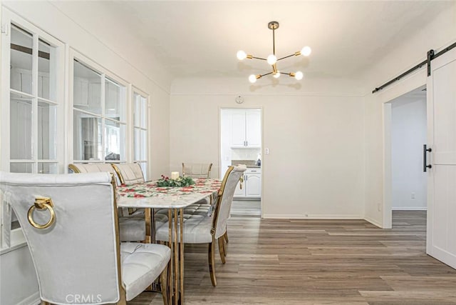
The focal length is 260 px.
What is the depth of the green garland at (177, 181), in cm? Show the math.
Endpoints: (156, 181), (194, 182)
Real size ≈ 35.4 cm
Size in the image = √((194 − 156)² + (182 − 181)²) = 38 px
Distance from the camera = focal length × real size ÷ size in the image = 260 × 35.4 ÷ 38 = 242.2 cm
